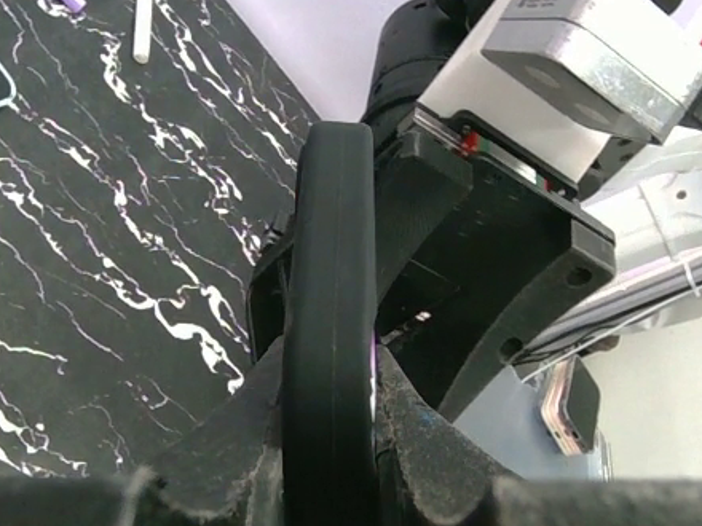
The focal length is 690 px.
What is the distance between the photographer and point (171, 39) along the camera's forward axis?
24.29 inches

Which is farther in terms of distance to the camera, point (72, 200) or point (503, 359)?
point (72, 200)

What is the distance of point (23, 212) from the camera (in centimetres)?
41.5

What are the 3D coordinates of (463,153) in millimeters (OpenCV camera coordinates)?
(33, -32, 201)

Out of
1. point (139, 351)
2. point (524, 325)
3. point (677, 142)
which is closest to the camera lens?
point (524, 325)

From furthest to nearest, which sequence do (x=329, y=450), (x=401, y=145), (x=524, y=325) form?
(x=524, y=325)
(x=401, y=145)
(x=329, y=450)

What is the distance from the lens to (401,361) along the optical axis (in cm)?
24.6

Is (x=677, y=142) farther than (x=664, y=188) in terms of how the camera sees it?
No

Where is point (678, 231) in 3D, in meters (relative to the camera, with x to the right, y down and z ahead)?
(0.234, -0.022, 0.493)

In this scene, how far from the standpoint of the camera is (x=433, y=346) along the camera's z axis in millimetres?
237

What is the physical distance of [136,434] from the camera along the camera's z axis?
412mm

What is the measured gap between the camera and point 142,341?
44.6 cm

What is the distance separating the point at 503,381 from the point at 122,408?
1.818 ft

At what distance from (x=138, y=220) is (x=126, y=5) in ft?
0.71

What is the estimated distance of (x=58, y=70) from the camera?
489 mm

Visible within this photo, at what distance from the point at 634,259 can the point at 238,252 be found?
30.6 centimetres

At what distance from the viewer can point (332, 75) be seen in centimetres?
79.3

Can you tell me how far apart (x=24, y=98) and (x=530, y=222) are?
0.38 metres

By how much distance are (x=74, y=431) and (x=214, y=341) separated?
13.5 centimetres

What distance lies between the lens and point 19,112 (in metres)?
0.45

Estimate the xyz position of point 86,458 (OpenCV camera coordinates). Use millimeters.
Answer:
(-147, 109, 379)

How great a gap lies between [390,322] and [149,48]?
0.41 m

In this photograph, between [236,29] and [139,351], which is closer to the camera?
[139,351]
